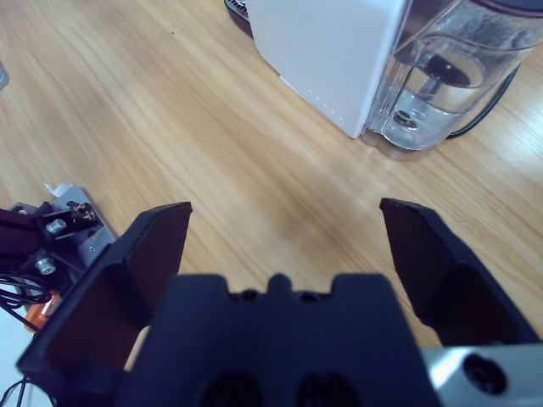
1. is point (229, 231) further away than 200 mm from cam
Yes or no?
yes
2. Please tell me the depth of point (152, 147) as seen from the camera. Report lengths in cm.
That's 30.6 cm.
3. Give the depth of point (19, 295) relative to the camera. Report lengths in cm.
Roughly 23.6 cm from the viewpoint.
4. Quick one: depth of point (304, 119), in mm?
Approximately 292 mm.
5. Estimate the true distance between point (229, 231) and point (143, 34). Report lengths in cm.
The distance is about 31.8 cm.
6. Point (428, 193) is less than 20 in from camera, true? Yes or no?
yes
